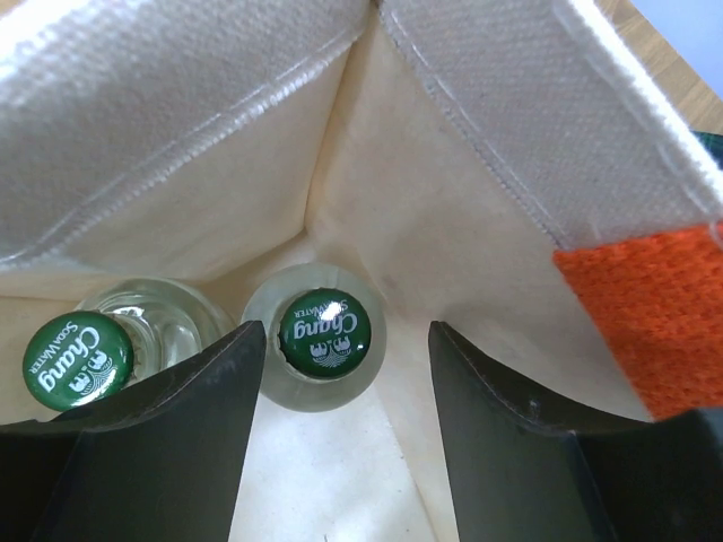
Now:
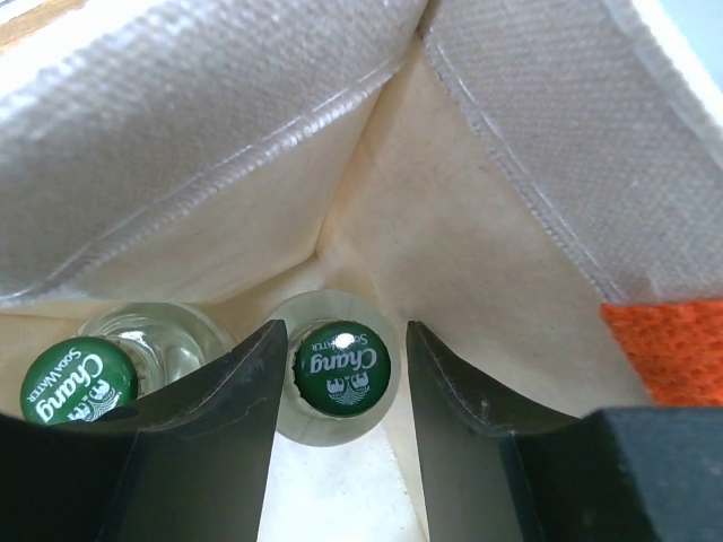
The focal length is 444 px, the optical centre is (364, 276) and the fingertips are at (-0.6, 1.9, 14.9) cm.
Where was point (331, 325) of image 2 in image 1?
[312, 293]
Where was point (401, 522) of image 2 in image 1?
[398, 485]
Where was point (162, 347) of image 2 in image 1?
[158, 324]
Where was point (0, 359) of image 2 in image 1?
[1, 339]
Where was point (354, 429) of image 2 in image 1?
[343, 393]
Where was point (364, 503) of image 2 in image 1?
[362, 468]
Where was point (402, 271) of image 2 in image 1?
[383, 238]
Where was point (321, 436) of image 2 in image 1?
[312, 402]
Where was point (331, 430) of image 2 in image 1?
[321, 395]
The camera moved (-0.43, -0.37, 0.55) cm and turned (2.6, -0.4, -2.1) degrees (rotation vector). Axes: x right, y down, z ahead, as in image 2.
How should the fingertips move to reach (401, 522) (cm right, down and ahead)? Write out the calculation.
Same point in image 1: (398, 485)
Lens distortion: small
With the camera's turn undone = (398, 485) rotated by (-2.6, 0.4, 2.1) degrees = (394, 511)
Disparity in y = 511 − 522 = -11 px
Pixels from centre = 511 − 276 = 235 px
Depth = (focal length × move down − pixels from centre × move ahead) / disparity = (444 × (-0.37) − 235 × 0.55) / (-11) = (-164.28 − 129.25) / (-11) = -293.53 / (-11) = 26.7 cm
Right of the camera ≈ 2.2 cm
Down from the camera ≈ 15.0 cm
From the fingertips = (right, down, depth) − fingertips = (2.2, 15.0, 26.7) − (-0.6, 1.9, 14.9) = (2.8, 13.1, 11.8) cm
Between the fingers? no
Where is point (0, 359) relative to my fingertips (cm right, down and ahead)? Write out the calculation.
Same point in image 1: (1, 339)
Lens distortion: small, but the shift is too small to rely on once the turn is undone
Depth by eye ≈ 14.1 cm
Right of the camera ≈ -11.7 cm
Down from the camera ≈ 2.7 cm
From the fingertips = (right, down, depth) − fingertips = (-11.7, 2.7, 14.1) − (-0.6, 1.9, 14.9) = (-11.1, 0.8, -0.8) cm
Between the fingers? no
